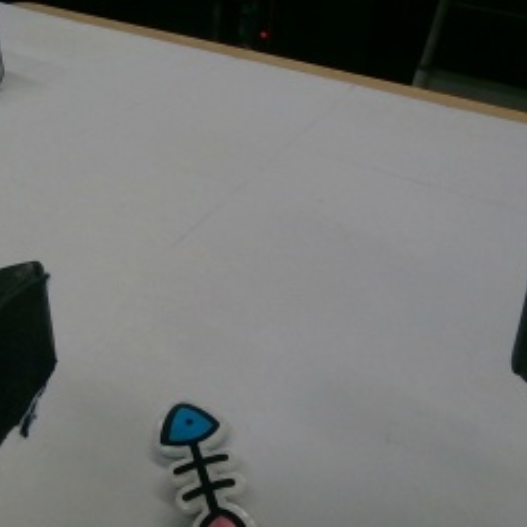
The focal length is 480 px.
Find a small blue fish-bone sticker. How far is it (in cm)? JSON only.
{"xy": [189, 424], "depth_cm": 14.3}
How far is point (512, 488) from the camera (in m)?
0.139
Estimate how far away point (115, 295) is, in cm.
19.1
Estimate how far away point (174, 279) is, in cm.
20.0
